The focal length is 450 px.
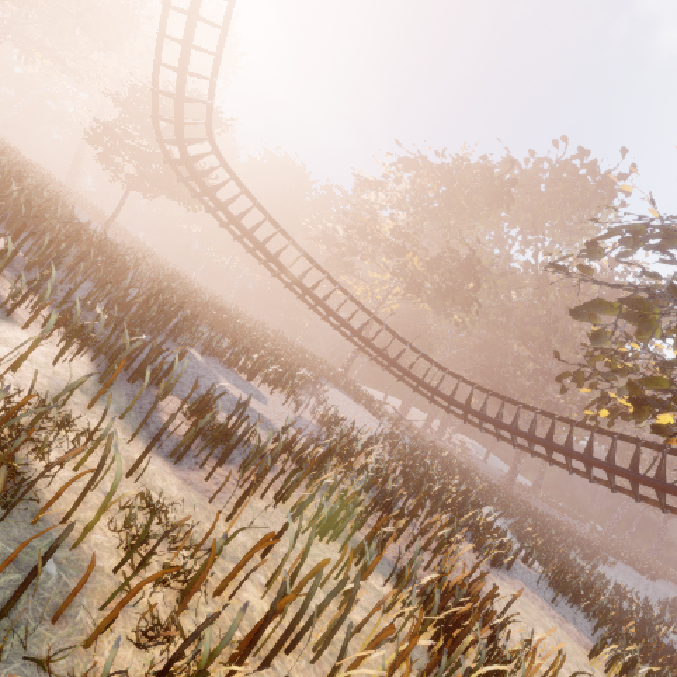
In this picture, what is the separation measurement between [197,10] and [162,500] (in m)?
15.9

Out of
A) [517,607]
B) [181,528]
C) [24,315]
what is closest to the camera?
[181,528]

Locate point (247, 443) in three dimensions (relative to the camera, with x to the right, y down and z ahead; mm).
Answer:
(-2213, 2488, 10695)

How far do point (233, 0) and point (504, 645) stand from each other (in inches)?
785

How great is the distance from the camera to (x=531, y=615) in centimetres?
1419

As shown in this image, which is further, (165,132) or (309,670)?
(165,132)

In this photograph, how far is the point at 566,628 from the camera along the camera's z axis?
1568 centimetres

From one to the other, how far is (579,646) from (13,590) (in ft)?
54.5

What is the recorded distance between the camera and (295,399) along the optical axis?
20.9 metres

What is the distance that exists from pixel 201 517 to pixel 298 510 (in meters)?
1.43

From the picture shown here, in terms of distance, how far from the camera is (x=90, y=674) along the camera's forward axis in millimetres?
3496

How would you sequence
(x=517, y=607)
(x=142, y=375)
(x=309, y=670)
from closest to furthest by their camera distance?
(x=309, y=670) < (x=142, y=375) < (x=517, y=607)

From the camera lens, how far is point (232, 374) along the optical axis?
16951mm

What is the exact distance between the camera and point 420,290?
131 ft

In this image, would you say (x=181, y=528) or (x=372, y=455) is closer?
(x=181, y=528)

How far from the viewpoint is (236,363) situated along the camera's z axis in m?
18.4

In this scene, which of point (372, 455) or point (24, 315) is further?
point (372, 455)

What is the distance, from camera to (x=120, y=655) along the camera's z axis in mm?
3820

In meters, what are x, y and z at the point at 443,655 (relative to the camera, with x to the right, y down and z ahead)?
(1.45, 4.50, 6.70)

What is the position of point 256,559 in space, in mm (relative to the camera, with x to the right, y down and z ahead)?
(-1231, 3222, 6599)

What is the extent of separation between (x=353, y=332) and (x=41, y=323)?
17.9 m

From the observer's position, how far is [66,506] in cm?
478

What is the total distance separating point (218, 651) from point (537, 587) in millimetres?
18487
